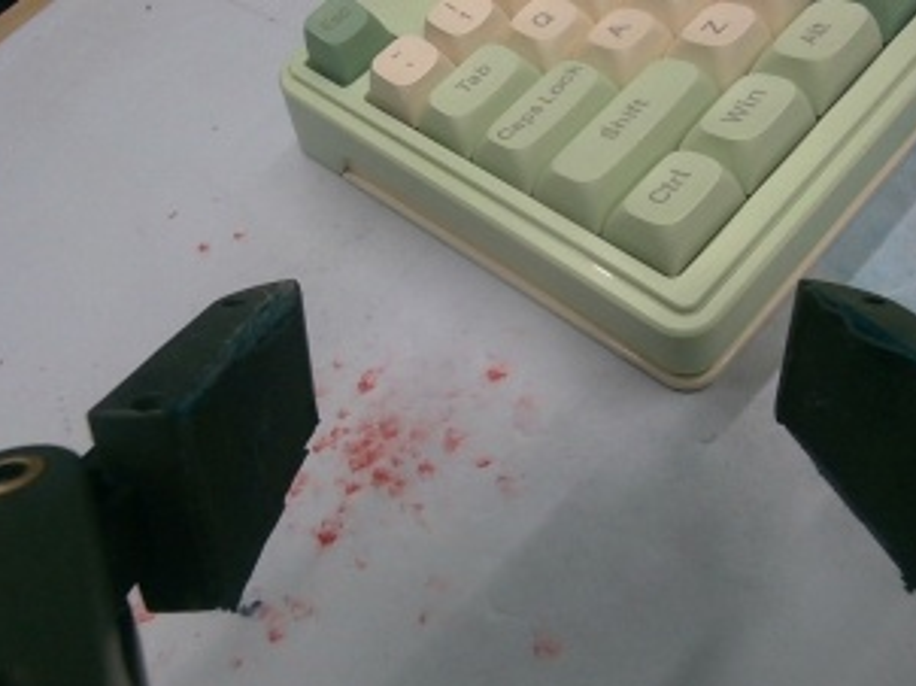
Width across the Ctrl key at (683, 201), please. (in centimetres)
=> 2.3 centimetres
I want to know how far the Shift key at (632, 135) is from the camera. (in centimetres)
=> 13.0 centimetres
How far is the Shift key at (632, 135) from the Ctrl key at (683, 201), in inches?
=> 0.8 inches
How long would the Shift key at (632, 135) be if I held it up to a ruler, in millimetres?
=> 40 millimetres
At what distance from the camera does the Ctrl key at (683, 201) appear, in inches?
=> 4.7 inches
